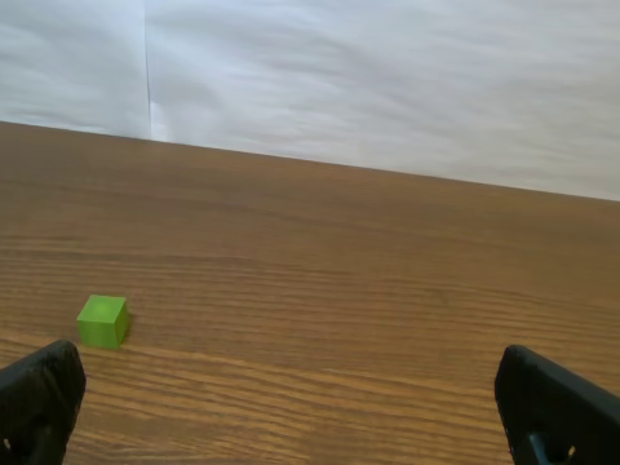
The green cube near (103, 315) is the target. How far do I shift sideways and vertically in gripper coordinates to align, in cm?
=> left: 13.5 centimetres, down: 11.9 centimetres
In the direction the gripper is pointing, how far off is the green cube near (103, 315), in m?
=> 0.164 metres
